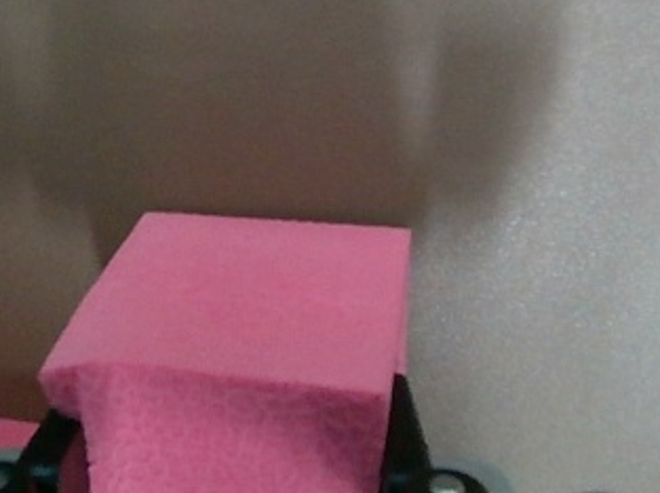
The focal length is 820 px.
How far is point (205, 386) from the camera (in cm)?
12.7
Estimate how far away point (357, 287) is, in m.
0.15
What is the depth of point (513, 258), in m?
0.18
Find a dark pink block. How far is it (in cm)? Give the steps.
Pixel: (226, 365)
Edges: (83, 420), (385, 431)
Apparent span = sqrt((385 - 83)^2 + (431 - 420)^2) = 302 px
Physical span ≈ 4.9 cm
Depth = focal length * physical span / apparent span = 820 * 4.9 / 302 = 13.3 cm
